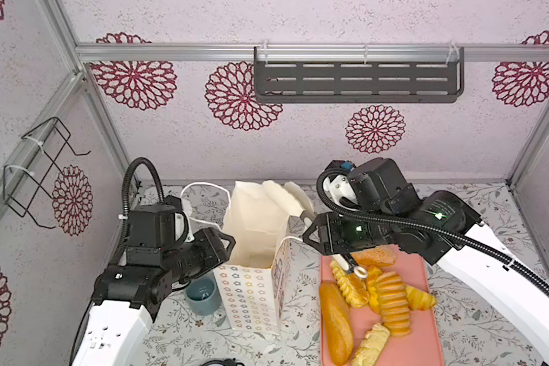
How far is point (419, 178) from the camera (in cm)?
127.4
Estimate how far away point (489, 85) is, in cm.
104.3
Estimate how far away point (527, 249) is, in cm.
108.5
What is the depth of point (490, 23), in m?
0.916
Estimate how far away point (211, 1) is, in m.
0.876
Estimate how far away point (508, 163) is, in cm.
124.5
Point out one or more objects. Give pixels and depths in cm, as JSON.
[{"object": "long baguette", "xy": [338, 317], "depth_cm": 89.8}, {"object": "pale yellow square bread", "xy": [368, 353], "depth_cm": 84.1}, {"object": "black wire rack", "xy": [25, 174], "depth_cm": 75.7}, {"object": "ridged spiral bread", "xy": [396, 318], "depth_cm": 90.9}, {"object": "small yellow bread", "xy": [417, 300], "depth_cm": 91.8}, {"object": "pink tray", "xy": [417, 354], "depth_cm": 89.3}]
